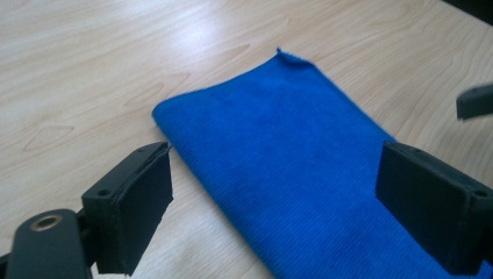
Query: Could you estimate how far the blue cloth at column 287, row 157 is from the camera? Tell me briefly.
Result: Roughly 18.3 cm from the viewpoint.
